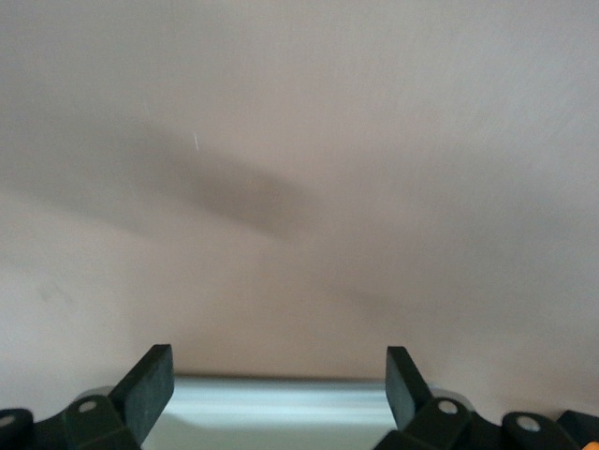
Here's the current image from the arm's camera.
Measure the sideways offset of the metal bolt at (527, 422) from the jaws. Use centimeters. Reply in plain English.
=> Approximately 7.1 cm to the right.
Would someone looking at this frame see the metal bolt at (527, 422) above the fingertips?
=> No.
